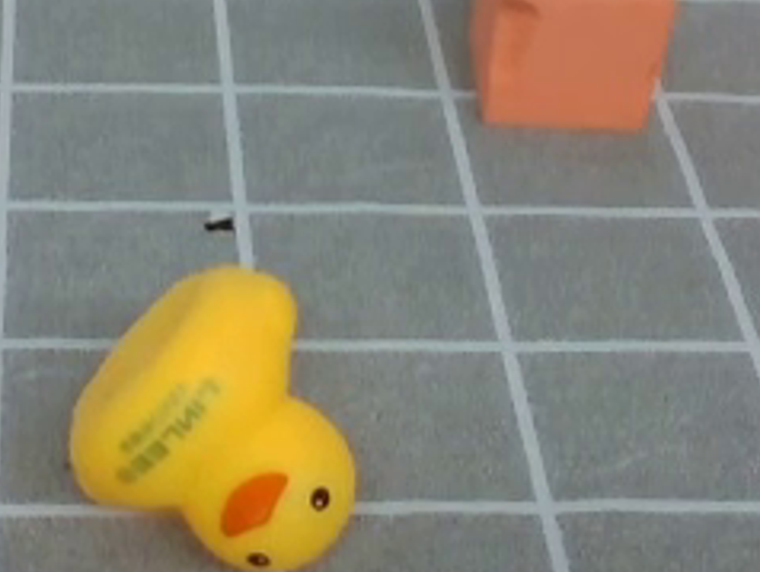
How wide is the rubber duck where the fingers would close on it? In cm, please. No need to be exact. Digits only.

4

